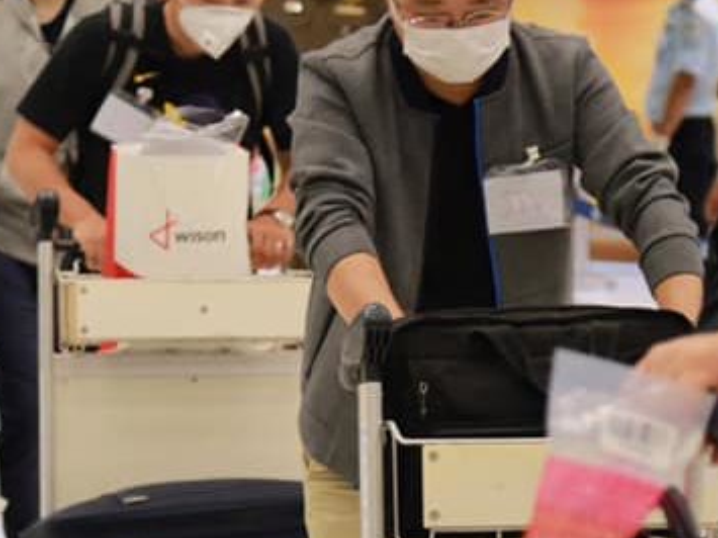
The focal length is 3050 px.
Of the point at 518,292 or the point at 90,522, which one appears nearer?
the point at 518,292

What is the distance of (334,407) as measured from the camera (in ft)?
13.2

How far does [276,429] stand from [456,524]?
7.12 ft

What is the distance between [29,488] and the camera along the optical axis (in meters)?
6.89

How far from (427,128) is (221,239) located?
146cm

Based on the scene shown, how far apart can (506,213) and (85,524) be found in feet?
5.62

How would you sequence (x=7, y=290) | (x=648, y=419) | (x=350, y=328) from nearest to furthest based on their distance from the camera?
(x=648, y=419) < (x=350, y=328) < (x=7, y=290)

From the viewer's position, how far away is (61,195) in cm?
581

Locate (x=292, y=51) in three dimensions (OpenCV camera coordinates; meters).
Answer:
(-0.14, -0.44, 6.20)

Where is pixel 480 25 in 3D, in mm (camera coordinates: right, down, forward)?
(158, -318, 3980)

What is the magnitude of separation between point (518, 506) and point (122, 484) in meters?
2.21

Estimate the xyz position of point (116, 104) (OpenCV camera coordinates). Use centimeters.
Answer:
(-47, -32, 592)

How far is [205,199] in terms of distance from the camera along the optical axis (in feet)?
18.0

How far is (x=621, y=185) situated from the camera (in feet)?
13.4

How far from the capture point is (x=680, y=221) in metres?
4.02

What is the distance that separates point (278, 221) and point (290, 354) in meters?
0.36

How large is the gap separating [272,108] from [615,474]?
13.0 ft

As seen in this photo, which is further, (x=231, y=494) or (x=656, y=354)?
(x=231, y=494)

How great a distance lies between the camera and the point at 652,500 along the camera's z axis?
221cm

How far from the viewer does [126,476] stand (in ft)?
18.8

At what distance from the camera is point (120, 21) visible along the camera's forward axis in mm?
6051

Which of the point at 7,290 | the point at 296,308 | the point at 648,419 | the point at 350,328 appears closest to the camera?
the point at 648,419

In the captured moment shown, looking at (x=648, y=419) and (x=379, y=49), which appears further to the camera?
(x=379, y=49)
